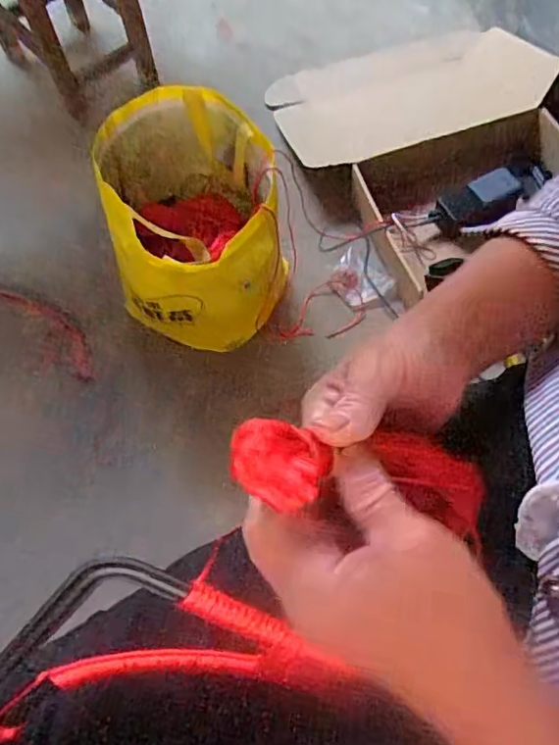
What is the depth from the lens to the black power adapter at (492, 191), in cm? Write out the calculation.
Edges: (437, 213), (542, 166)
Real size parallel to the image plane ≈ 17.7 cm
Size in the image = √((542 - 437)² + (213 - 166)²) = 115 px
Focal length ≈ 570 px
Distance from the camera = focal length × real size / size in the image = 570 × 17.7 / 115 = 87.7 cm
